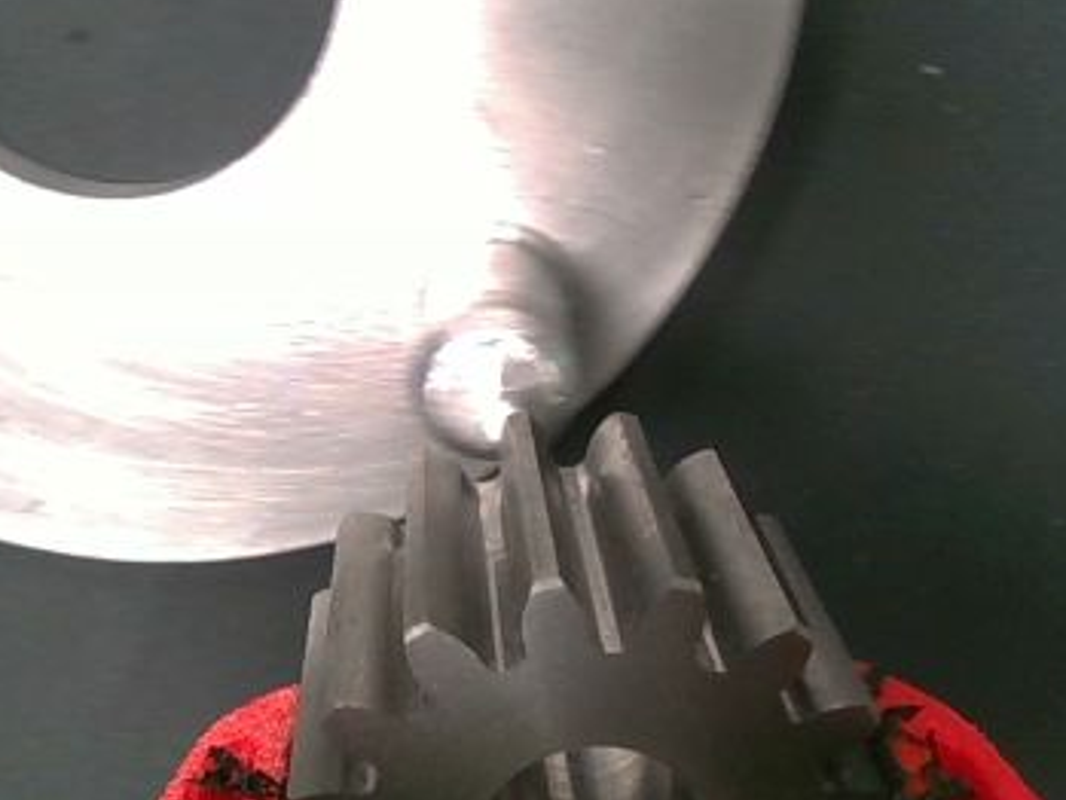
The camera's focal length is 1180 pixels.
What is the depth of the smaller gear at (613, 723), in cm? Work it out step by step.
Real size: about 3.9 cm
Edge pixels: (300, 723), (875, 723)
Apparent size = 875 - 300 = 575 px
Distance from the camera = focal length * real size / apparent size = 1180 * 3.9 / 575 = 8.0 cm
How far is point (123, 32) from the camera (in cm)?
12.2
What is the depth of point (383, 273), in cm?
12.4
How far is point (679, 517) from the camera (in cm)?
9.0
